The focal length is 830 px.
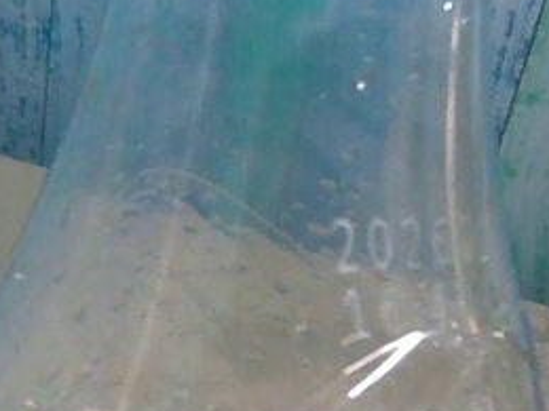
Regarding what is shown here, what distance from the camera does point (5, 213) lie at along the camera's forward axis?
1.987 ft

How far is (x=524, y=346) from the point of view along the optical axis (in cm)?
55.5

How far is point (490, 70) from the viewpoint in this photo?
67.5cm

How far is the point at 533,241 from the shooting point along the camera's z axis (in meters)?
0.702

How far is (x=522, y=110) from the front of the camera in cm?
67.7

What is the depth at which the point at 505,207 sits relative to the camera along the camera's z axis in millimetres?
698
